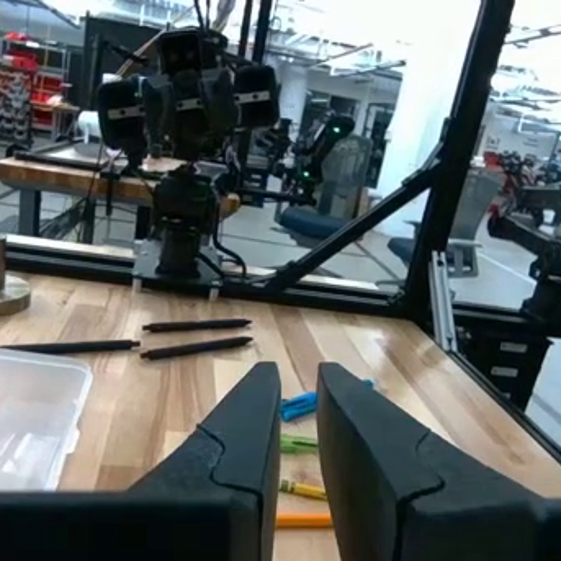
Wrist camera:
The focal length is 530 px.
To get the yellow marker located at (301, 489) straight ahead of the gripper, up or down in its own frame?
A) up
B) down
B
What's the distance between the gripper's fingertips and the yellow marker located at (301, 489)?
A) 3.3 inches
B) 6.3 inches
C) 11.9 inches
C
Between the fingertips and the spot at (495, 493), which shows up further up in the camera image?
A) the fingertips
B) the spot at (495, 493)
A
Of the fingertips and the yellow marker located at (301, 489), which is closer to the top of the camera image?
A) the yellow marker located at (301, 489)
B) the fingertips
B
